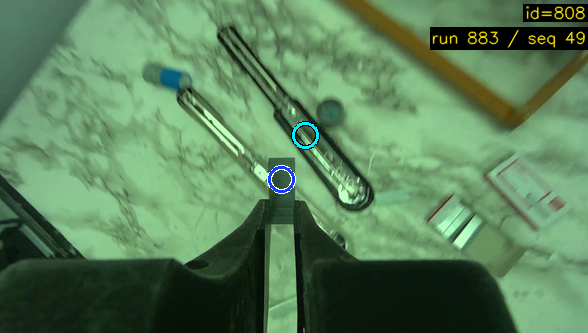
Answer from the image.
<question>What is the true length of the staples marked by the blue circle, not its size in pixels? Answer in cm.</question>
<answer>Roughly 3.2 cm.</answer>
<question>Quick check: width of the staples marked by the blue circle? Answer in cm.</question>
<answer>It measures about 1.2 cm.</answer>
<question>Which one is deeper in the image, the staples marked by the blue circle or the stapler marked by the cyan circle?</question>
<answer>The stapler lies farther out.</answer>
